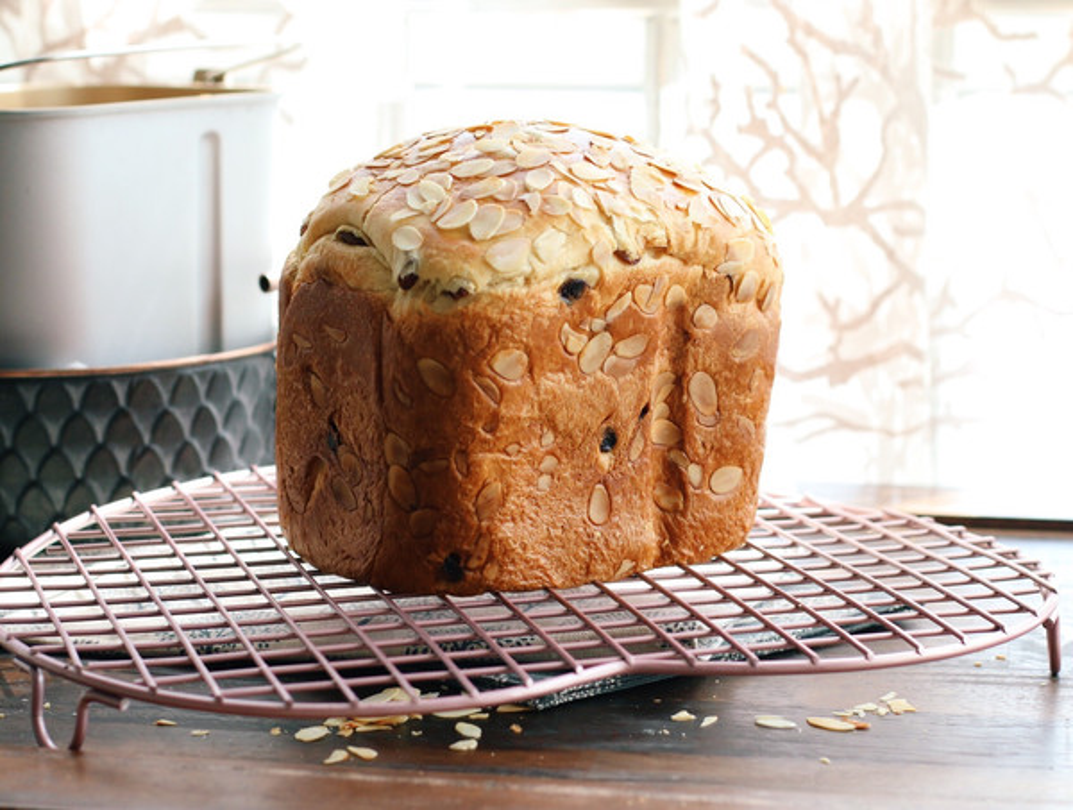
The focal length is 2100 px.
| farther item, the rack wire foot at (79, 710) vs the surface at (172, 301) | surface at (172, 301) |
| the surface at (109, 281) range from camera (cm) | 81.3 |
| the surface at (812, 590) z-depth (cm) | 70.6 |
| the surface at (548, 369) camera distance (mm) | 642 |
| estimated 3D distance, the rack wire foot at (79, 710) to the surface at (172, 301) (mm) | 264 |
